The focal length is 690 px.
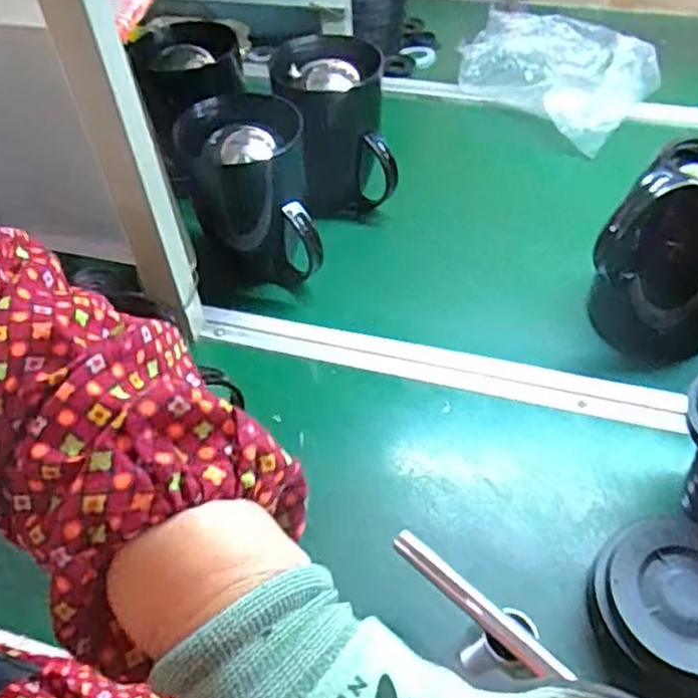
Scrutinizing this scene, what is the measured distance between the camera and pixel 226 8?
107.7cm

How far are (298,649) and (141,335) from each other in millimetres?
143

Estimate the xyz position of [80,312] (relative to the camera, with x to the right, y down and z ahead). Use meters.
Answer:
(-0.116, -0.016, 0.297)

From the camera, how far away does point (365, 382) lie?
698mm

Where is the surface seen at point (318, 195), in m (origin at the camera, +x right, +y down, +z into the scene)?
(-0.039, -0.197, 0.871)

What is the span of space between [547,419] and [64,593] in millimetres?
514

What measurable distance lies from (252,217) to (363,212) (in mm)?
196

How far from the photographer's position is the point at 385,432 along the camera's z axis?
660 millimetres

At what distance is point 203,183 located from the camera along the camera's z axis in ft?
2.309

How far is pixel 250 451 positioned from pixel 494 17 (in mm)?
1000

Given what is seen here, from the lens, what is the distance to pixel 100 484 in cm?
23.7

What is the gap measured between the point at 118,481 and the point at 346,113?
0.633m

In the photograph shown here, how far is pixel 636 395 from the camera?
66.5 cm

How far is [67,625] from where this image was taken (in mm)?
245

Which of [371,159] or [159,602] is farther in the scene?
[371,159]

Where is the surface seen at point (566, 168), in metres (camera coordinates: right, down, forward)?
(0.308, -0.256, 0.964)

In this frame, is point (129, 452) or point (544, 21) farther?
point (544, 21)

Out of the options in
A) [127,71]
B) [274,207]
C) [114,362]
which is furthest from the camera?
[274,207]

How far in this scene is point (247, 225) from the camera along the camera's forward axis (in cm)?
75.2

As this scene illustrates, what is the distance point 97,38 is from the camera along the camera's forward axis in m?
0.508

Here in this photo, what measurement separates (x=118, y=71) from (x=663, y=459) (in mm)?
572

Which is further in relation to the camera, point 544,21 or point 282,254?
point 544,21

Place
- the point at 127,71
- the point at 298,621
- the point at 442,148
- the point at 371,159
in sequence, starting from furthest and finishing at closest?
the point at 442,148 > the point at 371,159 > the point at 127,71 > the point at 298,621
